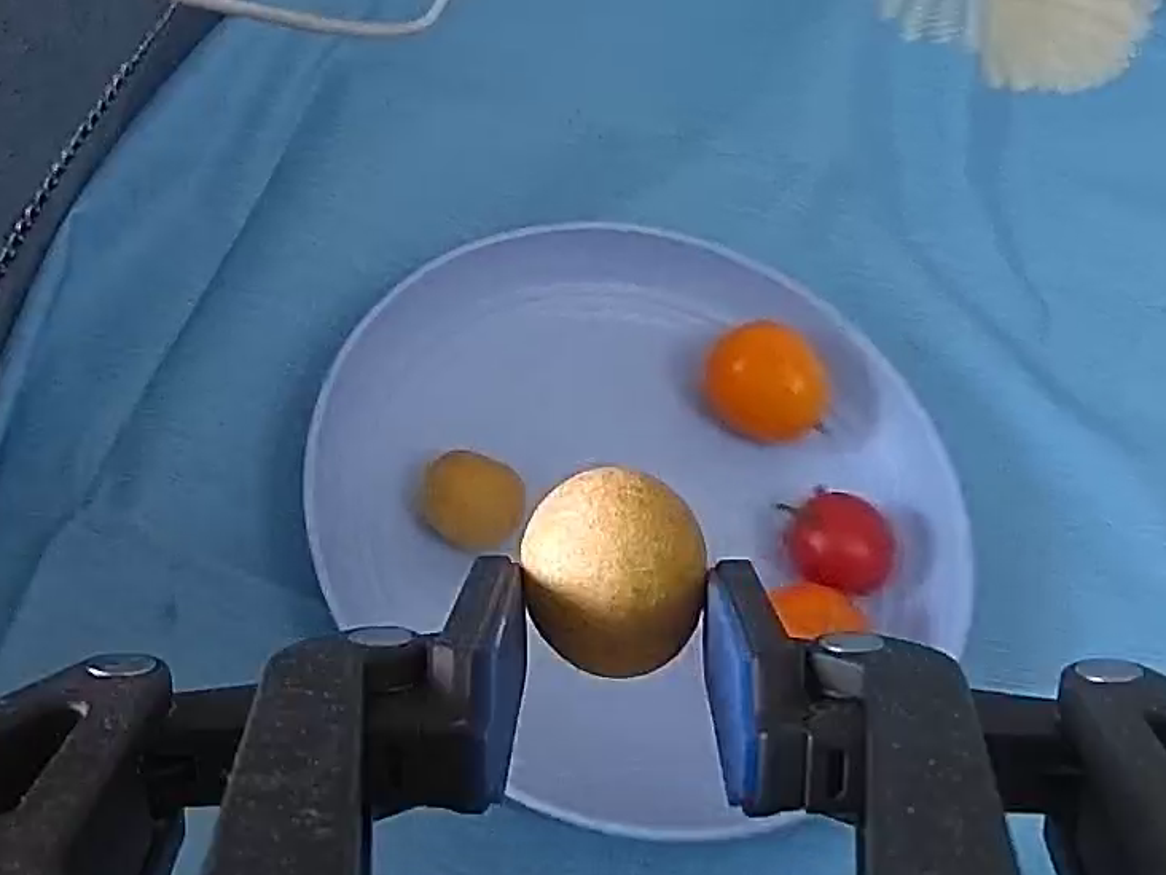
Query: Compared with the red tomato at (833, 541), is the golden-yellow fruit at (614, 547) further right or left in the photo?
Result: left
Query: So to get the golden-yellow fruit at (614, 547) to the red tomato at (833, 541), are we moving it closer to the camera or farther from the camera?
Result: farther
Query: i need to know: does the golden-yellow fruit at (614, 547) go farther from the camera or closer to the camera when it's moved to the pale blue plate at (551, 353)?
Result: farther
